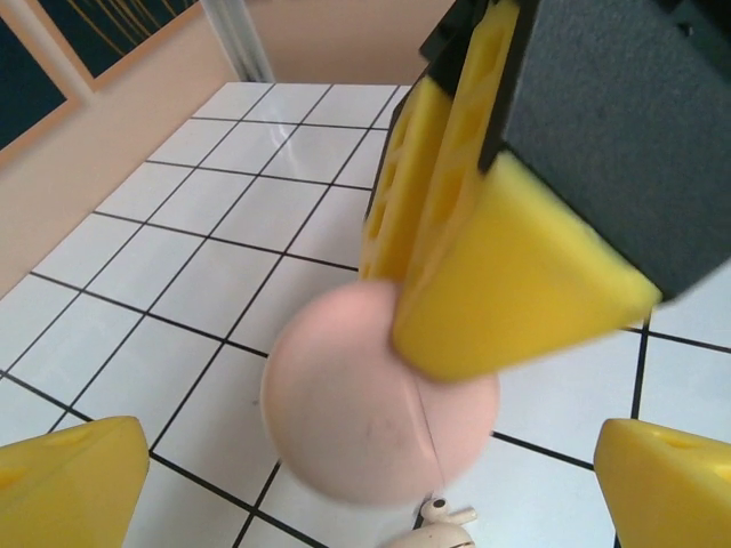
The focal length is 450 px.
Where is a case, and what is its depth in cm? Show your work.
Pixel: (343, 400)
Endpoints: (284, 329), (457, 479)
Span in the image = √((457 - 284)² + (479 - 329)²) = 229 px
True span ≈ 4.6 cm
Distance = focal length × true span / span in the image = 450 × 4.6 / 229 = 9.0 cm
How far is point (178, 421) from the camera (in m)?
0.342
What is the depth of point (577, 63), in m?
0.061
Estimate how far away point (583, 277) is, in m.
0.064
